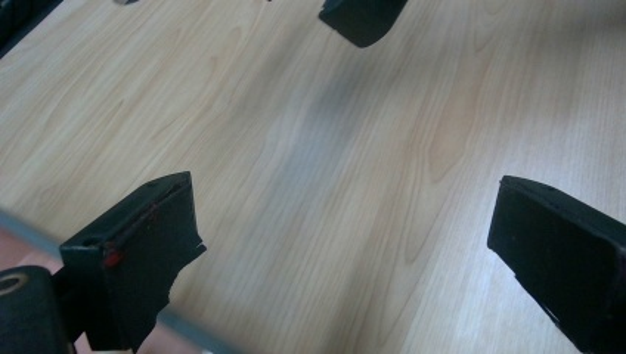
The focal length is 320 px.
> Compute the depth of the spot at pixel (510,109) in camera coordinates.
The spot at pixel (510,109) sits about 23 cm away.
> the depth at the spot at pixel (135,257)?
Somewhere near 7 cm.
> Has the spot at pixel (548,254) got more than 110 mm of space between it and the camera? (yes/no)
no
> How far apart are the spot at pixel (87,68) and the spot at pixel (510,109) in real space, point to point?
roughly 39 cm
